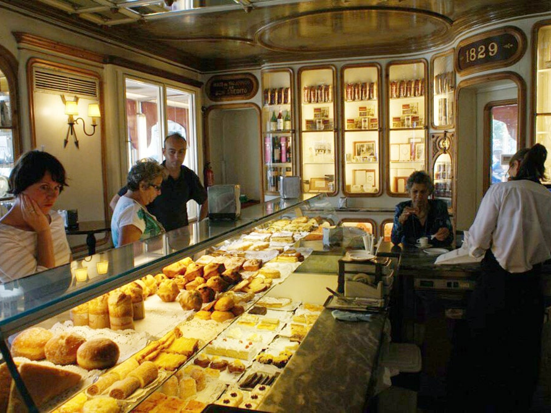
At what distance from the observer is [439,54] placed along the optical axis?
5.96 m

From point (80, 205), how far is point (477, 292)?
13.0 ft

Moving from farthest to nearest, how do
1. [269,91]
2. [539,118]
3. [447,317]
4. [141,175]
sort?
[269,91] > [539,118] > [447,317] > [141,175]

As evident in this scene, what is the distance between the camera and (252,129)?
8.10 meters

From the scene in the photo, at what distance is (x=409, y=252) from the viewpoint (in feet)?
11.8

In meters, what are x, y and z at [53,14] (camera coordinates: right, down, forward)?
(-2.15, -1.86, 4.46)

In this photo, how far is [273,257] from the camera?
8.23 ft

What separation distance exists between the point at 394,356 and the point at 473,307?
35.1 inches

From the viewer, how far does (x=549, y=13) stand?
15.5ft

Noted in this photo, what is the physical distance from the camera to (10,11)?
13.5ft

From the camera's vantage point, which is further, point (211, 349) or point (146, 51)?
point (146, 51)

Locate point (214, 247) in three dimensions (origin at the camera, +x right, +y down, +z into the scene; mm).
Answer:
(-291, 193, 2194)

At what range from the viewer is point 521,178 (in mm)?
2899

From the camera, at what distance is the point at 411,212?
3815 millimetres

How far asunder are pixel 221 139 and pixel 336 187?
254 centimetres

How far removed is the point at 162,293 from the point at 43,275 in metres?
0.58

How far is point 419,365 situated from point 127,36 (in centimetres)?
486

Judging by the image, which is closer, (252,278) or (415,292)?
(252,278)

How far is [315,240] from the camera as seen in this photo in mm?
3283

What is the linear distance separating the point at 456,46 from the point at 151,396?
5458 mm

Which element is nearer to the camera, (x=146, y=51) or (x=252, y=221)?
(x=252, y=221)

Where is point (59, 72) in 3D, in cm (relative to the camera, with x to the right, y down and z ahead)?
(-216, -134, 461)

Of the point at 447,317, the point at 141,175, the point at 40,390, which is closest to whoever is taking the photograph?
the point at 40,390
